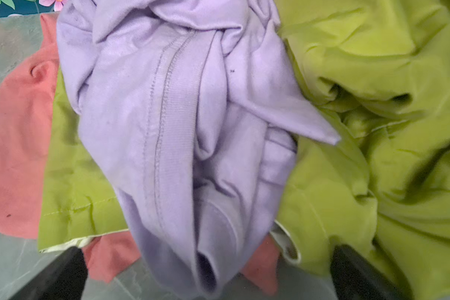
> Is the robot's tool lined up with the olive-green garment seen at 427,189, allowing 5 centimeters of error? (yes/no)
no
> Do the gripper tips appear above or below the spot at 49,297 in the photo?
above
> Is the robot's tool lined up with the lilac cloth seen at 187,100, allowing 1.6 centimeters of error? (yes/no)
no
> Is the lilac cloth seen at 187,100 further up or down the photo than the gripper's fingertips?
up
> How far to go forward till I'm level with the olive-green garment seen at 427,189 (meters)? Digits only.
0.029
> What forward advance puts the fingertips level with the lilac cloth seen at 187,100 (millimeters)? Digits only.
56
